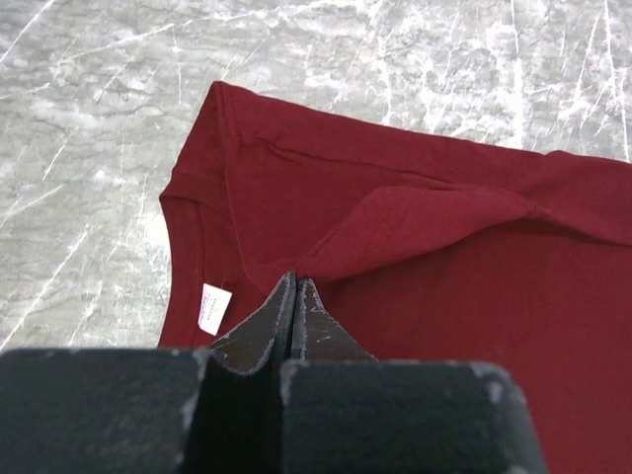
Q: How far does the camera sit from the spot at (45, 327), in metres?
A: 0.276 metres.
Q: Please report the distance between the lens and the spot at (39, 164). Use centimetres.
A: 28.7 centimetres.
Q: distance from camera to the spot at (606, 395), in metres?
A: 0.325 metres.
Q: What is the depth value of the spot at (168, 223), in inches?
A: 11.5 inches.
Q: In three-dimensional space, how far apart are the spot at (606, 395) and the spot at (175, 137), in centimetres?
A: 41.7 centimetres.
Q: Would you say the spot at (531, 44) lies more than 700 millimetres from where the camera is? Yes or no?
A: No.
